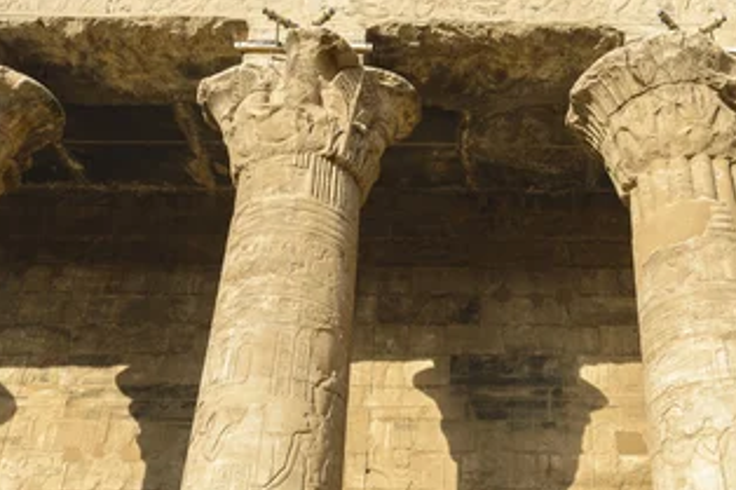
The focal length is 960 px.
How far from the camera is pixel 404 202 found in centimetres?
1102

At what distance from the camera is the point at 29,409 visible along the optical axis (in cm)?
1014

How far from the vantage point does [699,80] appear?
7.15 m

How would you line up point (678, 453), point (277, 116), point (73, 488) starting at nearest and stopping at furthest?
point (678, 453)
point (277, 116)
point (73, 488)

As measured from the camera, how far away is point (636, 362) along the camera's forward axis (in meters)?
9.69

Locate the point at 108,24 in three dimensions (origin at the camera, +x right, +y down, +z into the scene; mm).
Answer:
(-2080, -1783, 8357)

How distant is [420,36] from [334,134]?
1.38 metres

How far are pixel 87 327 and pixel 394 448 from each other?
11.9ft

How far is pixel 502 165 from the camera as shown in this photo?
10.5 meters

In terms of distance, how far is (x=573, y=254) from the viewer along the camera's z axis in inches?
414

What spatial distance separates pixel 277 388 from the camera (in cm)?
598

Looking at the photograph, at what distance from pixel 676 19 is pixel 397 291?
4199 millimetres

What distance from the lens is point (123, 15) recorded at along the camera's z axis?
8372 millimetres

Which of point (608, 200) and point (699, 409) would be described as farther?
point (608, 200)

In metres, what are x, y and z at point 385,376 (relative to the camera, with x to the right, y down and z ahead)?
(0.18, 1.35, 9.90)

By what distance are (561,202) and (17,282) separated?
6.05 metres

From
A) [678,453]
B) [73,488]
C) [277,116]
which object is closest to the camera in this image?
[678,453]

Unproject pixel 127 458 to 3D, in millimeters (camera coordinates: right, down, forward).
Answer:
(-2324, 2093, 9686)

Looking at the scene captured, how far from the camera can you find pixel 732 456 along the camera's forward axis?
539 centimetres

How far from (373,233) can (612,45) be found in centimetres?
391

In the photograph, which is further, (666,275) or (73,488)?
(73,488)

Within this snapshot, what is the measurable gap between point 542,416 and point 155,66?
4.83 meters

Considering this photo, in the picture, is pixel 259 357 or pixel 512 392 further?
pixel 512 392
